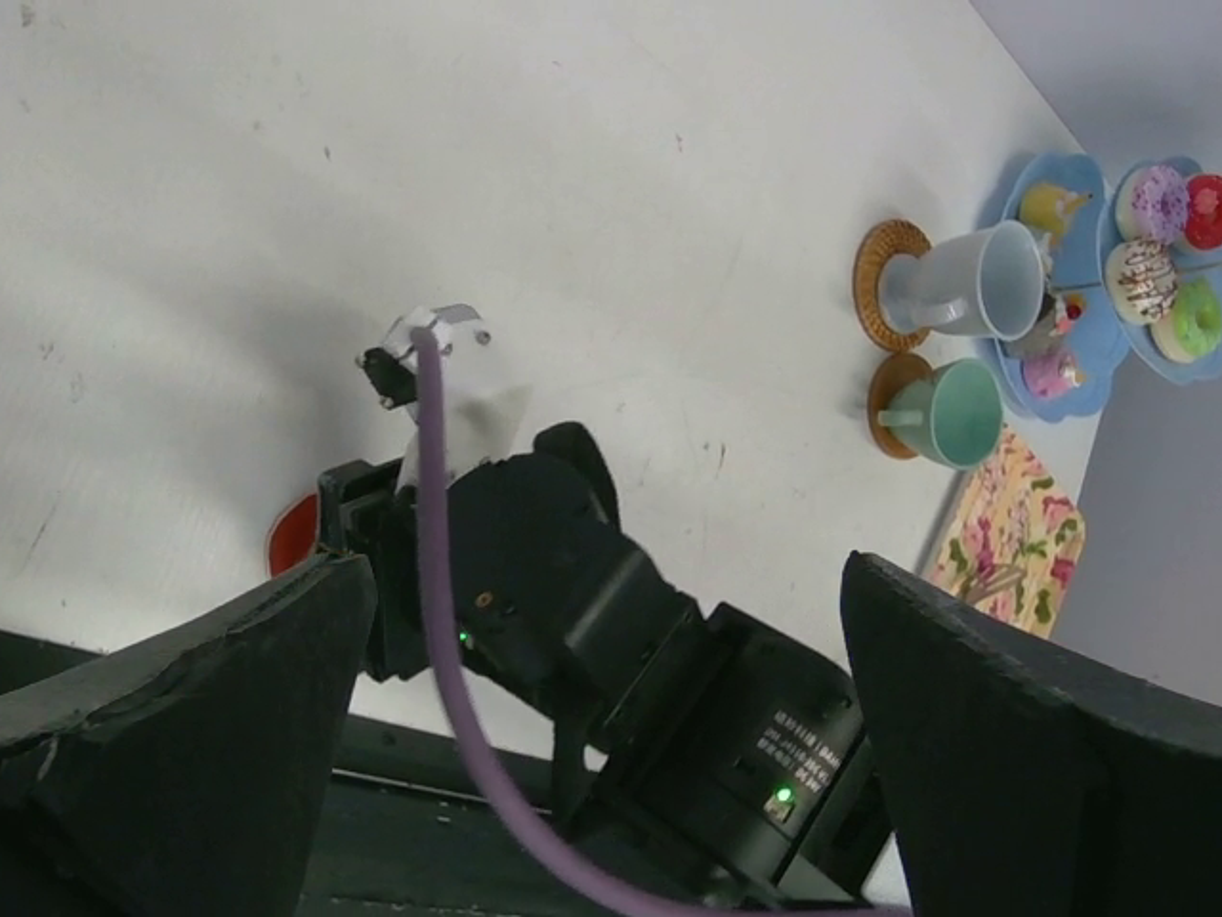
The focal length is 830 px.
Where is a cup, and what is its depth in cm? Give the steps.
Location: (959, 291)
Opposite edges: (948, 240), (977, 335)
Size in the image = sqrt((977 - 948)**2 + (335 - 240)**2) = 99 px
Real size ~ 7.5 cm
Distance = focal length * real size / size in the image = 830 * 7.5 / 99 = 62.9 cm
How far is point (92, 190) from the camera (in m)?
0.376
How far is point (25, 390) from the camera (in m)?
0.368
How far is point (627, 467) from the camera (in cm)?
55.1
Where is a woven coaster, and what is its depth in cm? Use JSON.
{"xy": [892, 237], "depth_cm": 66.8}
